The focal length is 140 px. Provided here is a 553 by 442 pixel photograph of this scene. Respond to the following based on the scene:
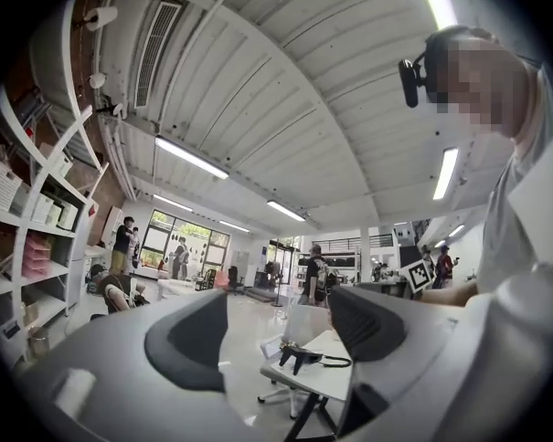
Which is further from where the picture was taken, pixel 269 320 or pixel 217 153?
pixel 269 320

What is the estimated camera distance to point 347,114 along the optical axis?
124.8 cm

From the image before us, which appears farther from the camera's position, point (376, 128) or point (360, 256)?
point (360, 256)

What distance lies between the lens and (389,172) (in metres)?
1.88

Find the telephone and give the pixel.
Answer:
[302,357]

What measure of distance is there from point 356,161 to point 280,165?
123.3 centimetres

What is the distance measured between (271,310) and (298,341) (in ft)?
9.84

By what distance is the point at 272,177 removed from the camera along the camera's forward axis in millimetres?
2631

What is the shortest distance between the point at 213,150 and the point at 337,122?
1936 mm

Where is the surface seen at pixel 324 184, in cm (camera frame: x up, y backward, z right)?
(72.5, -260.5, 96.5)

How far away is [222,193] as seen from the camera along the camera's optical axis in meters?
3.45

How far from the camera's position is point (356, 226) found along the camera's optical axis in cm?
373.7

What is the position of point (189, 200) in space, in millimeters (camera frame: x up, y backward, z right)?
(598, -3595, -2514)

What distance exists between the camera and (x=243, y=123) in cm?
159.3

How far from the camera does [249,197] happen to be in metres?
3.51

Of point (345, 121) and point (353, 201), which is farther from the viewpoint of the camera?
point (353, 201)

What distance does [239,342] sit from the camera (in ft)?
5.70

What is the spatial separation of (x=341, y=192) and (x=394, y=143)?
1.44 meters
